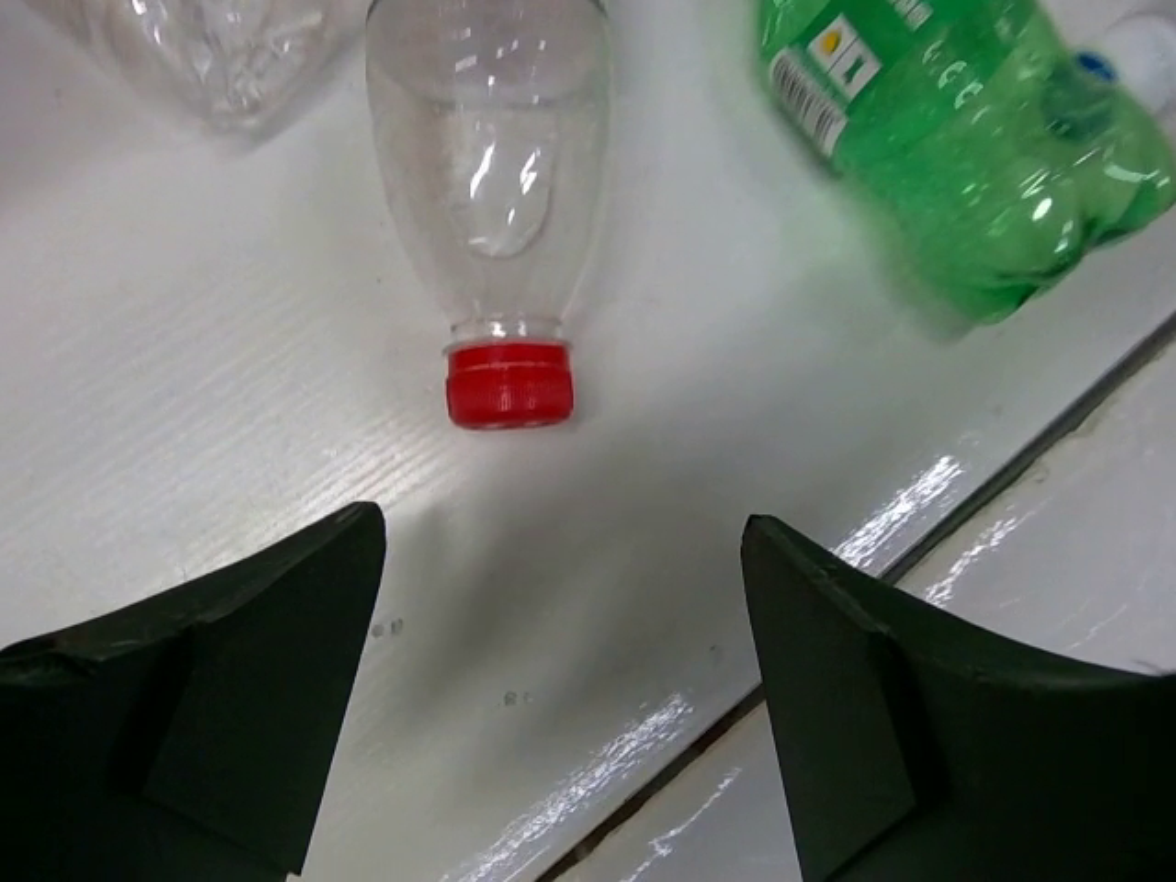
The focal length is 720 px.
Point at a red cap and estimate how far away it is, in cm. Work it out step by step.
Location: (504, 384)
Endpoints: (447, 385), (572, 385)
Size in the image = 572 − 447 = 125 px
Actual size ≈ 3.0 cm
Distance from the camera = focal length × actual size / size in the image = 720 × 3.0 / 125 = 17.3 cm
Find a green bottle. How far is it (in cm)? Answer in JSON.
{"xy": [1006, 155], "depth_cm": 17.6}
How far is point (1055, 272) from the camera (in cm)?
18.0
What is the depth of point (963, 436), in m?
0.230
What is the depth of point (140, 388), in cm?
19.9
